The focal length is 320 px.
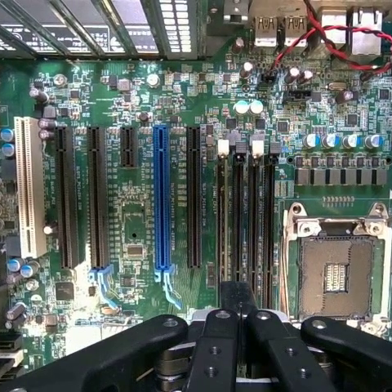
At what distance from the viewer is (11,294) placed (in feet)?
0.701

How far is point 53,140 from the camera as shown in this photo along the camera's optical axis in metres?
0.204

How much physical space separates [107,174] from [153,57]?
78mm

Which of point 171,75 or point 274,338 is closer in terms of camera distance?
point 274,338

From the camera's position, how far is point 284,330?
0.099 meters

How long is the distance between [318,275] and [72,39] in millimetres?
218

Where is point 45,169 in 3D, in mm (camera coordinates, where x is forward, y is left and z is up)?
(206, 95, 17)

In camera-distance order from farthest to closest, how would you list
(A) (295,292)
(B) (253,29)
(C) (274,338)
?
(A) (295,292)
(B) (253,29)
(C) (274,338)

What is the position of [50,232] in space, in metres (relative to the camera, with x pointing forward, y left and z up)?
(0.201, 0.090, -0.022)

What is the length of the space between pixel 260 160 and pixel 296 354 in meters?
0.134

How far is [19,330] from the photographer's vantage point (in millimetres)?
216

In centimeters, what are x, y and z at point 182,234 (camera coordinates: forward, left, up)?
(21.1, 0.9, -2.5)

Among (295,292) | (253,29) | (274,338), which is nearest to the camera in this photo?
(274,338)

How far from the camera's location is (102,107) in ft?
0.672

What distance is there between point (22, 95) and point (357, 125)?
8.41 inches

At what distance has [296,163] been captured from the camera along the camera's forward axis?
0.206 metres

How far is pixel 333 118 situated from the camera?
0.670ft

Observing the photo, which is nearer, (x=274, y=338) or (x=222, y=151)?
(x=274, y=338)

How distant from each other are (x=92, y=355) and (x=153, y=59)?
174 mm

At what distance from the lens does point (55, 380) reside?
7.3 cm

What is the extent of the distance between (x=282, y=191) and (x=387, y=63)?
4.13 inches

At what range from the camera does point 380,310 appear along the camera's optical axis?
0.701ft
